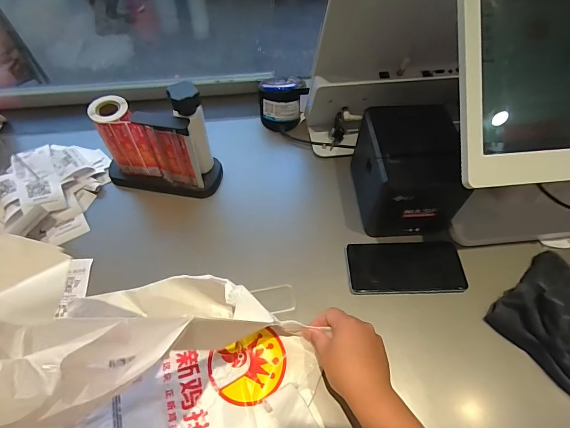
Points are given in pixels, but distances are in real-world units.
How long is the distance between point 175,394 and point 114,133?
353 millimetres

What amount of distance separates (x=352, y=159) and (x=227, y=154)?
0.255 meters

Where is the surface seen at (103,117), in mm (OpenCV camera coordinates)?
(-248, -132, 484)

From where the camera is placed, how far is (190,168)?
1.722 ft

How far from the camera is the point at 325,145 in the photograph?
0.623 m

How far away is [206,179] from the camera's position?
568mm

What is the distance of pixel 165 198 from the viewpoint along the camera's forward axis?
63.3cm

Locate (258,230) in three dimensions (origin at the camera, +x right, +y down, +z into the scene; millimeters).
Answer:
(-56, 35, 744)

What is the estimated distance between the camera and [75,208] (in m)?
0.543

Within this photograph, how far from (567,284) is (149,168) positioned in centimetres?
62.2

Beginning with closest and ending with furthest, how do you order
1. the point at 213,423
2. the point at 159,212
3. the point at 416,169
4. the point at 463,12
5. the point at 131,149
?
1. the point at 463,12
2. the point at 213,423
3. the point at 416,169
4. the point at 131,149
5. the point at 159,212

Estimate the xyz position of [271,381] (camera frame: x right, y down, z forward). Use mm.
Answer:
(-16, 201, 425)

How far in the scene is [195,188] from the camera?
56.1cm

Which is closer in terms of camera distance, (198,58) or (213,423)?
(213,423)

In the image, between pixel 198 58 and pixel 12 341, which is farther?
pixel 198 58

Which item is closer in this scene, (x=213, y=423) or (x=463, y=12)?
(x=463, y=12)

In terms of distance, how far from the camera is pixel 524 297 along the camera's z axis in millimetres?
466

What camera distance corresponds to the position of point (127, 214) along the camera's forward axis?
590 millimetres

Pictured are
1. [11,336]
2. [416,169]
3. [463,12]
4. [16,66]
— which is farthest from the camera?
[16,66]

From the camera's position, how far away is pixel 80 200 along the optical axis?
0.557 metres

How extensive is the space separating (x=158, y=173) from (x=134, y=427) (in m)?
0.349

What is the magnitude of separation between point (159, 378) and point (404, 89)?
0.544 meters

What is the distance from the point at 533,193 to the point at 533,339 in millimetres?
219
